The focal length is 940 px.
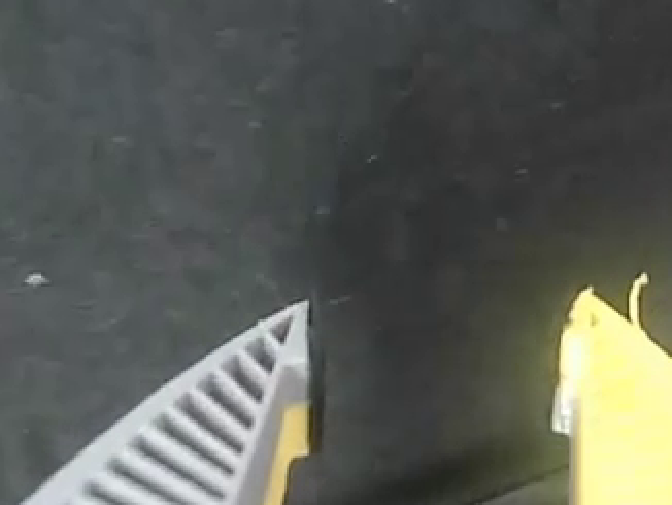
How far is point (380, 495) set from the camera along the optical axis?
142 millimetres

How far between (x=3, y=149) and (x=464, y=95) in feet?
0.210

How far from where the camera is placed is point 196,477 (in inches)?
3.86

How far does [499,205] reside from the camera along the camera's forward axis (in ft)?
0.437

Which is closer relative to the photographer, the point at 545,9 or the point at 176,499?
the point at 176,499

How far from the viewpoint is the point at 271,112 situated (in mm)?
131

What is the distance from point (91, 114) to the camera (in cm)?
13.1

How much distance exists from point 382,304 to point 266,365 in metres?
0.025

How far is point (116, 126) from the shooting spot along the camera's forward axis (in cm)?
13.2

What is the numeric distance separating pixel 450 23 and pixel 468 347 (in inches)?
1.85

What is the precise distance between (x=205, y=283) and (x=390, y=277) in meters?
0.026

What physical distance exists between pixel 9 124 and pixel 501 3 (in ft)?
0.229

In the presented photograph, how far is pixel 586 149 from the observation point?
0.131 m

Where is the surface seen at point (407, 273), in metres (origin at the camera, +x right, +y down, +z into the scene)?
(0.010, 0.003, 0.135)

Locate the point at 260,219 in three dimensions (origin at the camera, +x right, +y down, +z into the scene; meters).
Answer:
(-0.011, -0.005, 0.134)

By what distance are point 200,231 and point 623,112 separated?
62mm

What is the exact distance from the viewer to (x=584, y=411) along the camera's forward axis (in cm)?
10.3

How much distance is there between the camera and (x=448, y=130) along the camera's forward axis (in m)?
0.131

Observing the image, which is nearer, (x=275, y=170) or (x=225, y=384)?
(x=225, y=384)

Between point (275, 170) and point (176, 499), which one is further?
point (275, 170)

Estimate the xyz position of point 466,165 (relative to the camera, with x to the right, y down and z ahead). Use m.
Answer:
(0.019, -0.012, 0.132)
